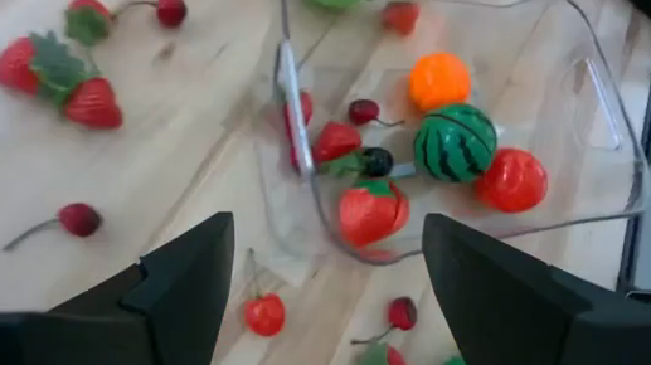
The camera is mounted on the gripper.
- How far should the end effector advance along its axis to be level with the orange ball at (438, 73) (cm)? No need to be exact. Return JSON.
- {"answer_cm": 24}
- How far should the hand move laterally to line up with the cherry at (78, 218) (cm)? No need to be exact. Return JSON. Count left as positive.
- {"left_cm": 13}
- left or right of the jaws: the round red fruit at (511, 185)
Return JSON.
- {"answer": "right"}
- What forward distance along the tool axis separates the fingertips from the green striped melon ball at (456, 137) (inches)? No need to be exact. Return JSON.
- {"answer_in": 7}
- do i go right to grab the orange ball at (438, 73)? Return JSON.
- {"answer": true}
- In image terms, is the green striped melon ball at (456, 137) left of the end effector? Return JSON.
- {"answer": false}
